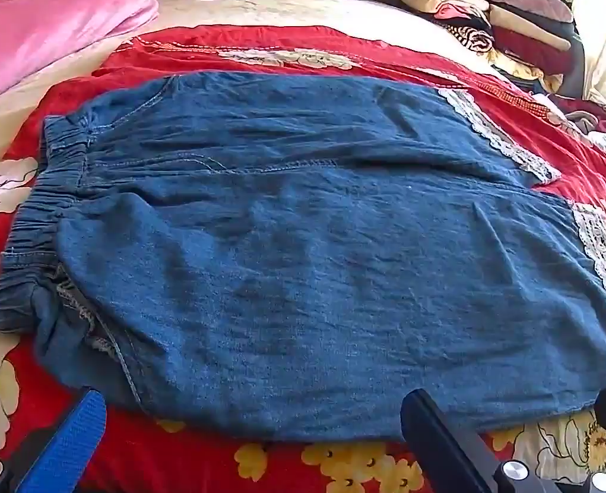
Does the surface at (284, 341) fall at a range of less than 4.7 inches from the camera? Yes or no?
No
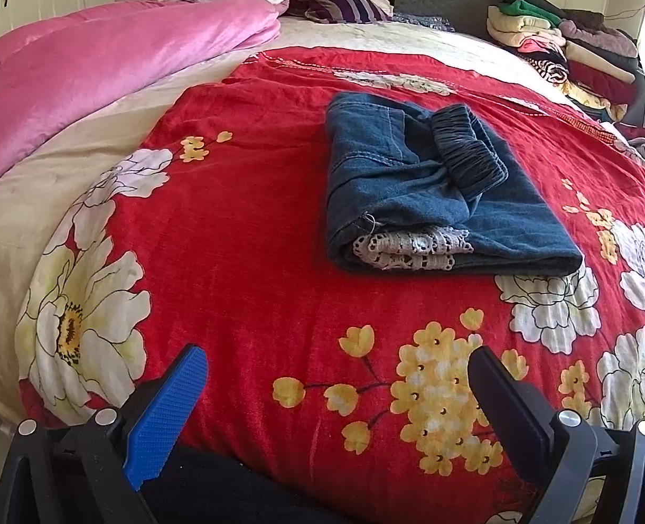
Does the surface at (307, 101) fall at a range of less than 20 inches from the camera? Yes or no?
Yes
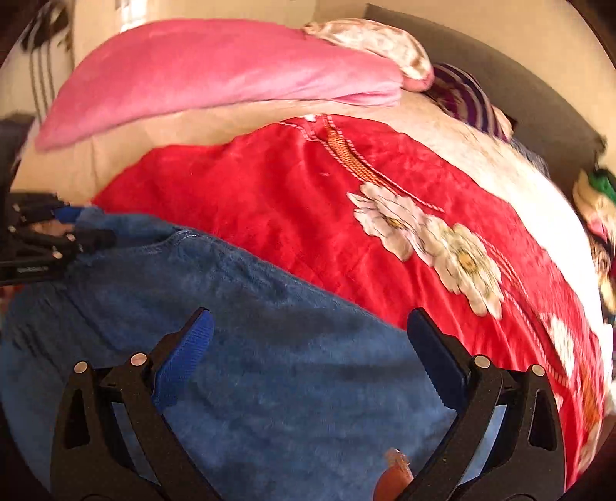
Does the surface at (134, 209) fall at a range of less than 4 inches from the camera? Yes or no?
No
